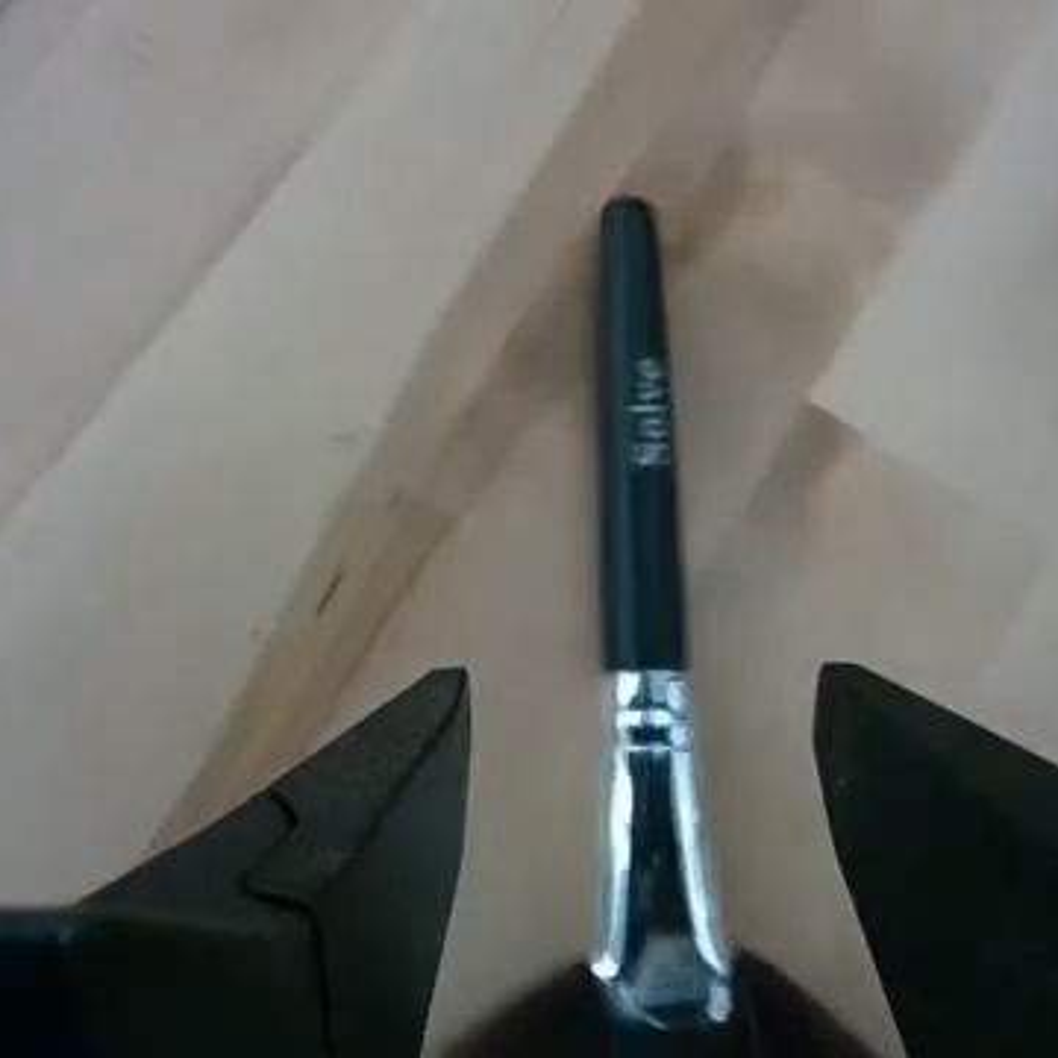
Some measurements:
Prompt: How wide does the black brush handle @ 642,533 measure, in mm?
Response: around 11 millimeters

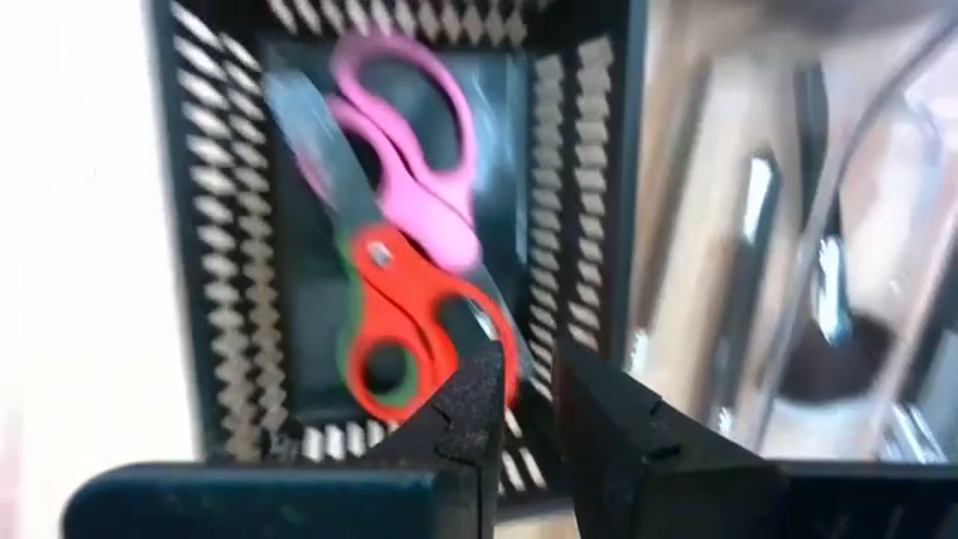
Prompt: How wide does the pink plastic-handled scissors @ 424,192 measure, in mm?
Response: around 34 millimeters

